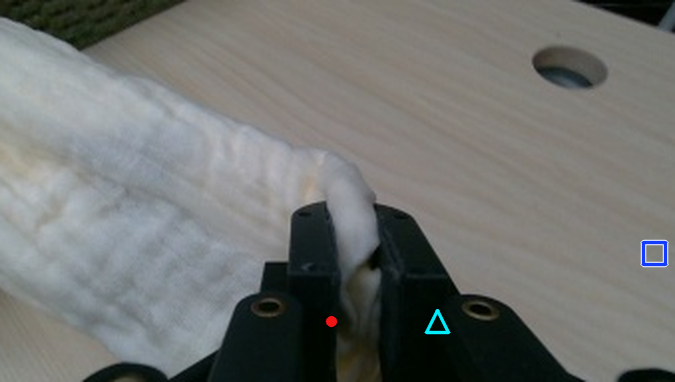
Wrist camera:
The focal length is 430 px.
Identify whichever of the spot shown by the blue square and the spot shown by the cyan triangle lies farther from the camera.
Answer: The spot shown by the blue square.
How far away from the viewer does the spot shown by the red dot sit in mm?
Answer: 73 millimetres.
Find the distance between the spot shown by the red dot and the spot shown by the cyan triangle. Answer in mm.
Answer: 18 millimetres.
